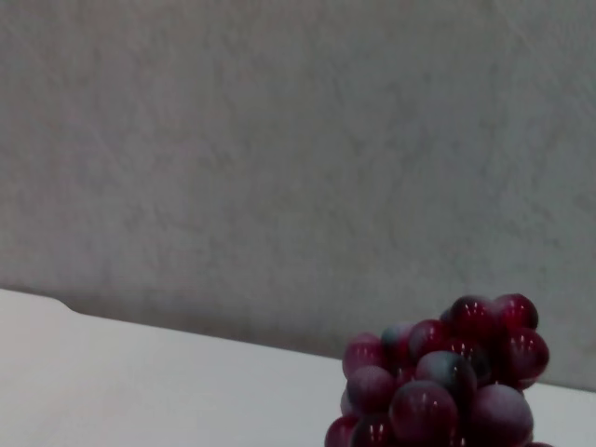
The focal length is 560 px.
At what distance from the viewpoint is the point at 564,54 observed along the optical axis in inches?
17.46

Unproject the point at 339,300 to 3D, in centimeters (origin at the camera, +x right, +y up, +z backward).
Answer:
(3.4, -7.4, -55.0)

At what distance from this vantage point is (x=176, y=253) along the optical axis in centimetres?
58.4

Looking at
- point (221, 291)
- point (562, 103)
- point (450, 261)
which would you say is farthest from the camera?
point (221, 291)

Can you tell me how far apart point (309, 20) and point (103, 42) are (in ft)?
0.672

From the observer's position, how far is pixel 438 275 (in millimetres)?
517

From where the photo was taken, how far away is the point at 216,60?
0.521 metres

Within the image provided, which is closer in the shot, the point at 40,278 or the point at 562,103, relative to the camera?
the point at 562,103

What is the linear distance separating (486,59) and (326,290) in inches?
9.93

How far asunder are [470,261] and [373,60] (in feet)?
0.643

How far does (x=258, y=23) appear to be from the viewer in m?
0.503

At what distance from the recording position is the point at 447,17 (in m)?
0.461

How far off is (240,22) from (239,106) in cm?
7.3

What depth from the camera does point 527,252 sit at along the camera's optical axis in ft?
1.608

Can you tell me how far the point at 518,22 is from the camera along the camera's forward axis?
0.447m

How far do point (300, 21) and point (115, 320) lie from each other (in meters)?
0.353

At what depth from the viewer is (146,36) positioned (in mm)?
534

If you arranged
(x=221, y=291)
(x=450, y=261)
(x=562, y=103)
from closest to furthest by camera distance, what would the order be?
(x=562, y=103), (x=450, y=261), (x=221, y=291)

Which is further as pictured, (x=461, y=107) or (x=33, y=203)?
(x=33, y=203)

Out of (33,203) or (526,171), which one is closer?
(526,171)

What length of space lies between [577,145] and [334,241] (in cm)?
22.2

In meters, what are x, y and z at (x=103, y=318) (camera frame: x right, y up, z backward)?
(-0.221, -0.103, -0.626)

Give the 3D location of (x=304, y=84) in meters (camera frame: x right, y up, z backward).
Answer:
(0.000, 0.127, -0.509)
